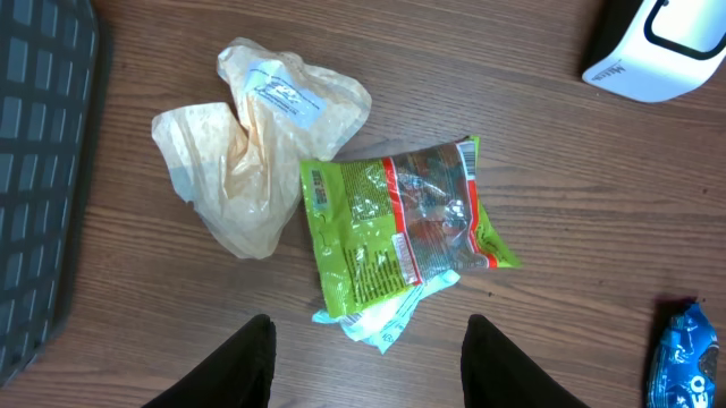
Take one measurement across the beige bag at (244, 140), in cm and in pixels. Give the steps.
True size ~ 16.0 cm
Edges: (196, 210), (301, 60)
Size in the image = sqrt((301 - 196)**2 + (210 - 60)**2) = 183 px
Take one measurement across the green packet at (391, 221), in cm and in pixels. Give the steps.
True size ~ 15.7 cm
Edges: (313, 241), (477, 200)
Size in the image = sqrt((477 - 313)**2 + (241 - 200)**2) = 169 px
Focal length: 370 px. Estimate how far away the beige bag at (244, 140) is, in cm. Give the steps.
Depth = focal length * true size / size in the image = 370 * 16.0 / 183 = 32.3 cm
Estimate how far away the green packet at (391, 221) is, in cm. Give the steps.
Depth = focal length * true size / size in the image = 370 * 15.7 / 169 = 34.4 cm
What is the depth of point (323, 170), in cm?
34.3
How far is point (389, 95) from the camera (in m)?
0.364
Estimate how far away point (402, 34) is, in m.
0.359
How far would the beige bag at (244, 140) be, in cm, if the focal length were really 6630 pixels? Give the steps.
Depth = focal length * true size / size in the image = 6630 * 16.0 / 183 = 579.7 cm
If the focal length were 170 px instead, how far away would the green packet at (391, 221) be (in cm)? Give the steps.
Depth = focal length * true size / size in the image = 170 * 15.7 / 169 = 15.8 cm
